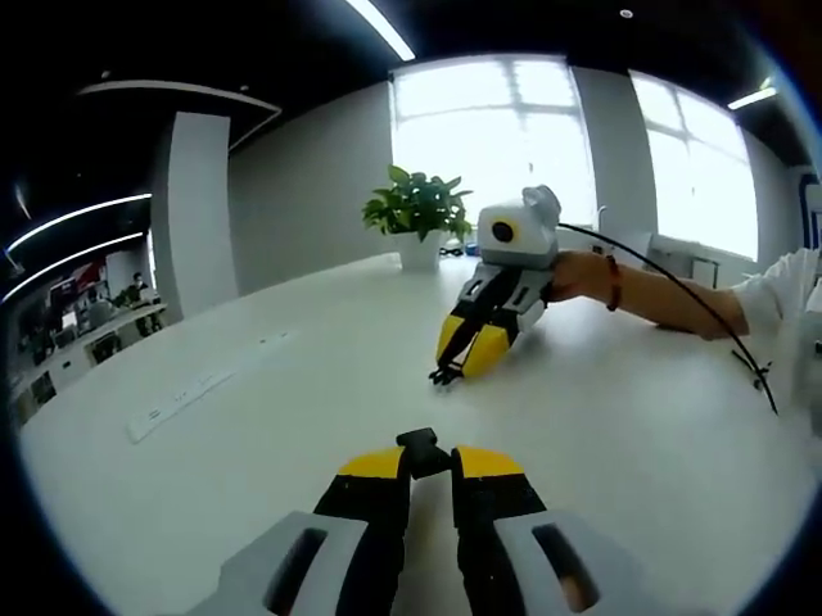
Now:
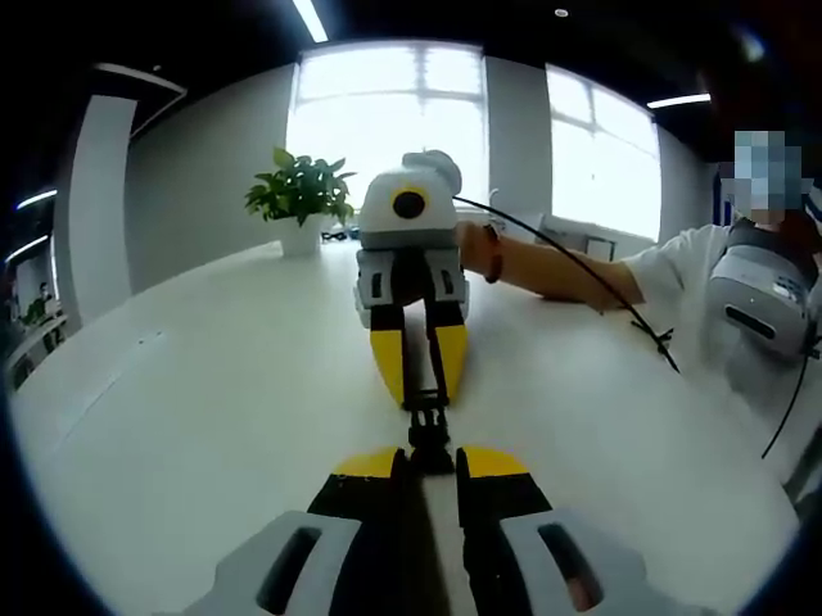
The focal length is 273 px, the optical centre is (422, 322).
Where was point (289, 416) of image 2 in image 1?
[437, 424]
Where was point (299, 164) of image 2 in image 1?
[415, 181]
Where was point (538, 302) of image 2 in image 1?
[651, 329]
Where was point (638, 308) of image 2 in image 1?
[744, 341]
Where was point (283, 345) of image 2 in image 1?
[421, 357]
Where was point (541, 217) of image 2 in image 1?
[649, 238]
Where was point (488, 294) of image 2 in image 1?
[603, 320]
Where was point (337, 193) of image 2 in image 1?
[455, 210]
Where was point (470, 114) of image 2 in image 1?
[569, 128]
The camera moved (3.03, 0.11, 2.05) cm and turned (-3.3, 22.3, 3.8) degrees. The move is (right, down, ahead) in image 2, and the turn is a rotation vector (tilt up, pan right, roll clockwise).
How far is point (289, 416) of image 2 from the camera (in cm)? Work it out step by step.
Same point in image 1: (437, 424)
Lens distortion: too large to triangulate
Estimated depth ≈ 15.3 cm
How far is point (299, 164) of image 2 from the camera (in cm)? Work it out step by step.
Same point in image 1: (415, 181)
Lens distortion: too large to triangulate
Estimated depth ≈ 71.3 cm
